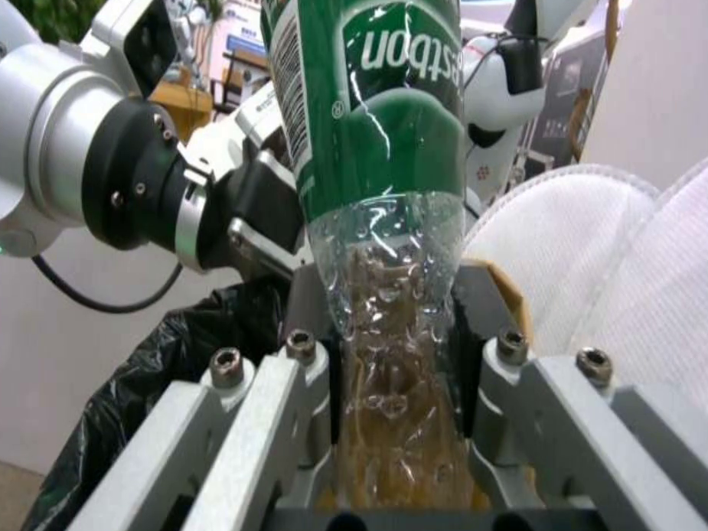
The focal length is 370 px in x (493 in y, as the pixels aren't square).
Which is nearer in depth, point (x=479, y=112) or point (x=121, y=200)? Point (x=121, y=200)
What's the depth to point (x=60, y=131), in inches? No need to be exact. 7 inches
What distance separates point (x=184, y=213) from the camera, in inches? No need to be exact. 8 inches
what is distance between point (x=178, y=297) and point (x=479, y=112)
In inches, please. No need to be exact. 25 inches
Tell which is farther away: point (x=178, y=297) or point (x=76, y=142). Point (x=178, y=297)
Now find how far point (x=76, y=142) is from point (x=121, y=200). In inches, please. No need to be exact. 1 inch
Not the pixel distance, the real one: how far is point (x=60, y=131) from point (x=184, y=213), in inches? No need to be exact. 3 inches
